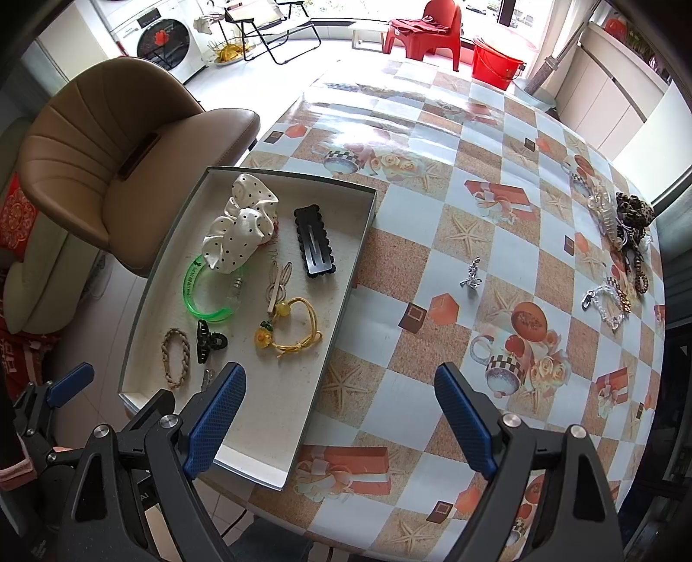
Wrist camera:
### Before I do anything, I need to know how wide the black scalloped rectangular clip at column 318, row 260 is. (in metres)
0.028 m

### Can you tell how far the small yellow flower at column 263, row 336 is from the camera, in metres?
0.235 m

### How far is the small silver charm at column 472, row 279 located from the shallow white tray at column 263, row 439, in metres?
0.258 m

